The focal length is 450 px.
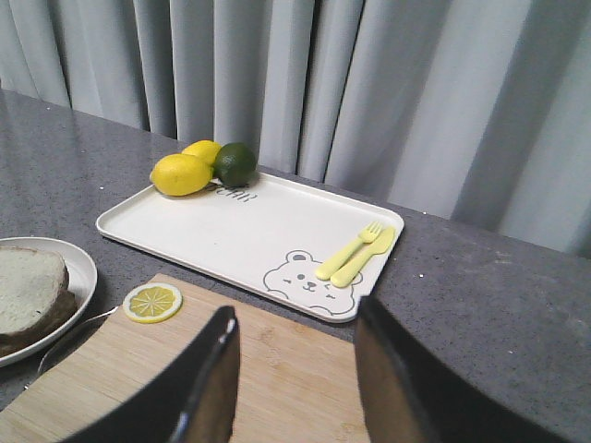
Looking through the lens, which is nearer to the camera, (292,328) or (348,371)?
(348,371)

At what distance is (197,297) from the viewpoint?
19.40 inches

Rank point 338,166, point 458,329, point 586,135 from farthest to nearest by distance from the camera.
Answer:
point 338,166 → point 586,135 → point 458,329

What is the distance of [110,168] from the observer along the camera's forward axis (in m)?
0.766

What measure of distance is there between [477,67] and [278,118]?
0.313 metres

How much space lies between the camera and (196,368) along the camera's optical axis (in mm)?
82

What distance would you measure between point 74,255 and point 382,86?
0.488 meters

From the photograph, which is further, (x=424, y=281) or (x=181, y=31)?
(x=181, y=31)

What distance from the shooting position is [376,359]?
0.292 ft

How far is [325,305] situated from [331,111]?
0.339 metres

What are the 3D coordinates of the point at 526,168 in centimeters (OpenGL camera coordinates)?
(35.8, 6.5, -70.1)

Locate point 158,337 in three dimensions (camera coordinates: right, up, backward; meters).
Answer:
(-0.130, -0.122, -0.442)

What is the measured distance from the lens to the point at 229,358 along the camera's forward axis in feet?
0.301

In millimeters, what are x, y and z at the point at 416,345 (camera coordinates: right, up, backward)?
(24, -26, -87)

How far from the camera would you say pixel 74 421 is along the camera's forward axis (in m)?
0.363

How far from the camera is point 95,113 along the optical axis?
954 millimetres

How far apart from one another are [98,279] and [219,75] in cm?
41.4

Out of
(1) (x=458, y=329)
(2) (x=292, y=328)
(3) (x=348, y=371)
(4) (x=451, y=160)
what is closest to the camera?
(3) (x=348, y=371)

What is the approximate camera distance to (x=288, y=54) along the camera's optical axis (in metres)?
0.699

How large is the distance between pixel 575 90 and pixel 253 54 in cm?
49.0

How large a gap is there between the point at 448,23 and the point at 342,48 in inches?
5.95

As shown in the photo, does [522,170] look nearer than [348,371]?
No

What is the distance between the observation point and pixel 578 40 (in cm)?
59.4
